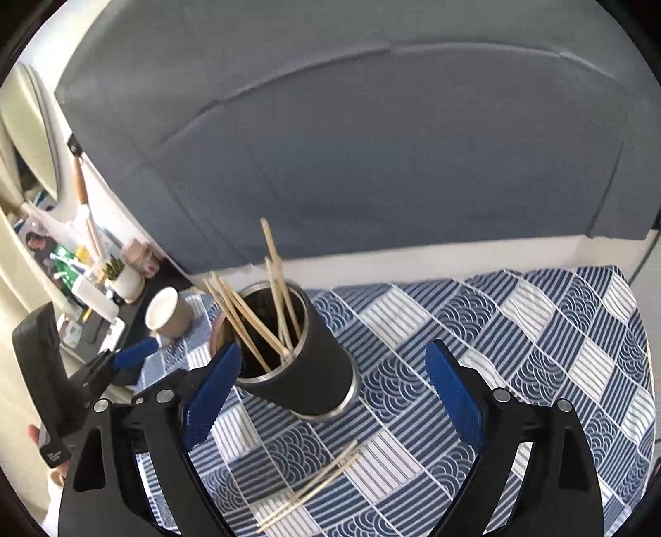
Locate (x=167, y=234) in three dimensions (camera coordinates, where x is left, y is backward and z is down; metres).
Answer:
(0.362, -0.480, -0.091)

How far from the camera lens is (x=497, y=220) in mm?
325

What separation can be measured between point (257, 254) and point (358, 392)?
0.320m

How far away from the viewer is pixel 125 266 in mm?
466

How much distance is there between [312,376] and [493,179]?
1.071ft

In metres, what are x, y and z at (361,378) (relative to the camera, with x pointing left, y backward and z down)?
(-0.042, -0.312, 0.135)

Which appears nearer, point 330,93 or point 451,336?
point 330,93

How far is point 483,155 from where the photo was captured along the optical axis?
0.249m

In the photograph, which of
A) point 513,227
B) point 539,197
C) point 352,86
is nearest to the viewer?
point 352,86

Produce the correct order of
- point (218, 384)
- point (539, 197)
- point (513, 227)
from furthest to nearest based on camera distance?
point (513, 227) > point (539, 197) > point (218, 384)

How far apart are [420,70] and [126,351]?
1.385ft

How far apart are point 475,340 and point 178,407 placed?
1.088 feet

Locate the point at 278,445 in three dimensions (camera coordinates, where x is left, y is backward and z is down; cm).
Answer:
(6.9, -28.1, 22.7)

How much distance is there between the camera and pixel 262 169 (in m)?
0.325

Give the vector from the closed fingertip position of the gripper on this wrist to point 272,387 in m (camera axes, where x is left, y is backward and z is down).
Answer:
(0.048, -0.061, 0.055)

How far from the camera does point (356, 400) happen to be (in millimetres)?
296

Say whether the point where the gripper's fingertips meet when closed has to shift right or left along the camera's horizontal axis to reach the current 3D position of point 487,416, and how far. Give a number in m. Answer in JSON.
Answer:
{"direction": "right", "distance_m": 0.050}

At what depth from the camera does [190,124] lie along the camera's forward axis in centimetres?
26.9

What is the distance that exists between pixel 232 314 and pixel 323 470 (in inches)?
8.67

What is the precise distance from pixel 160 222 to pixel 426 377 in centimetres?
56.5

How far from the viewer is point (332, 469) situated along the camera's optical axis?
244 millimetres

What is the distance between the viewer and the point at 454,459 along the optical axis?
8.18 inches

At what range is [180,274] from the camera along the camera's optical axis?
598 mm

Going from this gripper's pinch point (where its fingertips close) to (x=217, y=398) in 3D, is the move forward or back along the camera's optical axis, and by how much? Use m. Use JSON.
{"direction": "back", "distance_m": 0.044}

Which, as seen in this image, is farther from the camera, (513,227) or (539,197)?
(513,227)

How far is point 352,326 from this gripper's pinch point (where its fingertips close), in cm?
24.1

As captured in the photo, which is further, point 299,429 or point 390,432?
point 299,429
